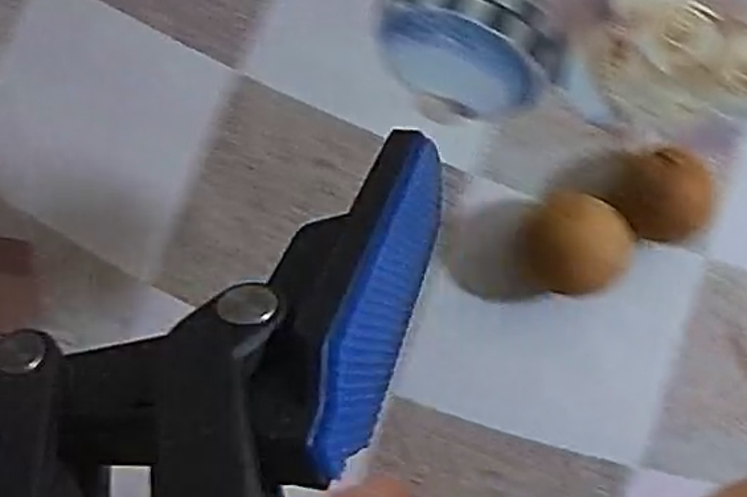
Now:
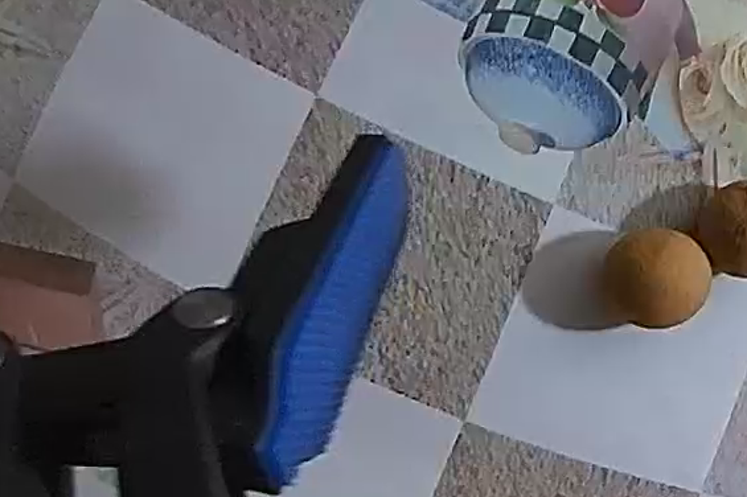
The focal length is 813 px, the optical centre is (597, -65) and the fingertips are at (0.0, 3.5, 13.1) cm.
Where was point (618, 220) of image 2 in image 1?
[536, 187]
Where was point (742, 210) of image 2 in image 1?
[659, 175]
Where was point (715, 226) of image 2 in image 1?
[632, 192]
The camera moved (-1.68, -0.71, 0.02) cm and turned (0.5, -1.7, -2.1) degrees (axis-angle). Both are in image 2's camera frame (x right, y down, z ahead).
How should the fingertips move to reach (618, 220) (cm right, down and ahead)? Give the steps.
In image 1: (536, 187)
Lens distortion: small
Corrected for the turn = (536, 187) rotated by (-0.5, 1.7, 2.1) degrees = (551, 192)
Disparity in x = 551 − 618 = -67 px
Pixels from centre = 551 − 597 = -46 px
Depth = (focal length × move right − pixels from centre × move ahead) ÷ disparity = (813 × (-1.68) − (-46) × 0.02) ÷ (-67) = (-1365.84 − (-0.92)) ÷ (-67) = -1364.92 ÷ (-67) = 20.4 cm
Right of the camera ≈ 0.5 cm
Down from the camera ≈ 7.5 cm
From the fingertips = (right, down, depth) − fingertips = (0.5, 7.5, 20.4) − (0.0, 3.5, 13.1) = (0.5, 4.0, 7.3) cm
Is that point where the fingertips would close? no
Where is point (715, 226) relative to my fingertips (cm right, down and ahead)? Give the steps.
In image 1: (632, 192)
Lens distortion: too large to triangulate
Depth by eye ≈ 18.9 cm
Right of the camera ≈ 2.9 cm
Down from the camera ≈ 7.1 cm
From the fingertips = (right, down, depth) − fingertips = (2.9, 7.1, 18.9) − (0.0, 3.5, 13.1) = (2.9, 3.6, 5.8) cm
Is that point where the fingertips would close? no
